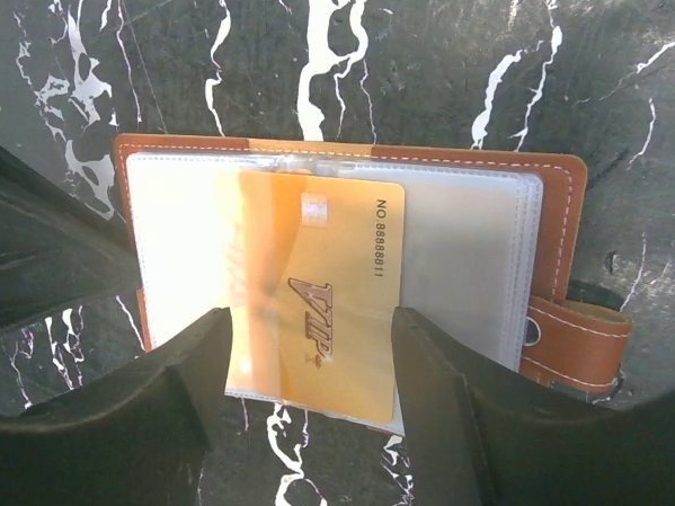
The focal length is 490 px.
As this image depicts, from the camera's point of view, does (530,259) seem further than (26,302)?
No

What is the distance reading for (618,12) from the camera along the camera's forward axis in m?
0.117

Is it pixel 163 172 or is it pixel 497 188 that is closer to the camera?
pixel 497 188

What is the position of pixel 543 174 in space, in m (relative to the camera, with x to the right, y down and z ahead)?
(0.054, -0.021, 0.130)

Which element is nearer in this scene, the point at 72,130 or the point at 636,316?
the point at 636,316

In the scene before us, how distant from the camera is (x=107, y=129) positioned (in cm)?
18.8

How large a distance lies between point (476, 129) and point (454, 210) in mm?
24

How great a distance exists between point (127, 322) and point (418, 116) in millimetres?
161

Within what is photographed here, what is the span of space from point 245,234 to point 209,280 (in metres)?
0.025

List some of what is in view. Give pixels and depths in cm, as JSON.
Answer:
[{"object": "yellow credit card", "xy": [323, 307], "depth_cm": 16.1}]

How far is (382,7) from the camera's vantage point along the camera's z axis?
0.136 meters

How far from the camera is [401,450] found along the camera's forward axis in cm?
18.4

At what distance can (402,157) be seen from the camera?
14.6cm

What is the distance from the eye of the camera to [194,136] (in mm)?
173

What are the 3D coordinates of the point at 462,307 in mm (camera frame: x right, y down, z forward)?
(35, 15, 141)

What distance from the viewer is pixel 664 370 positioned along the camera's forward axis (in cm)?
13.9

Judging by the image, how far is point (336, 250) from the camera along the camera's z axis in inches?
5.98

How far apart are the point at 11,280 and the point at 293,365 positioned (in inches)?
3.87
